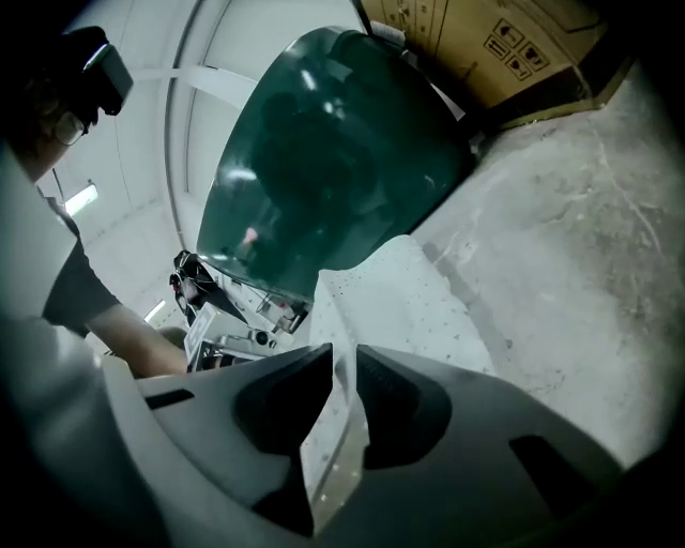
From this vantage point, how far off is point (356, 247)? In cm, please. Digits only.
45.6
From this vantage point, how far off is point (489, 275)? In cm, please. Digits only.
13.5
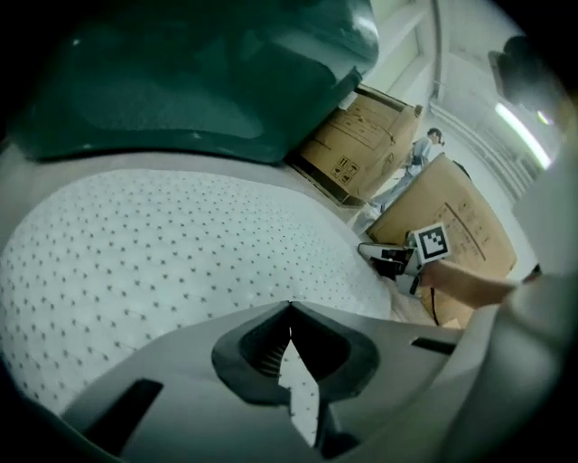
From this vantage point, how far off is point (319, 319)? In cm, please. Digits only.
7.5
From this vantage point, how far off is point (340, 180)? In cm, please. Digits only.
55.0
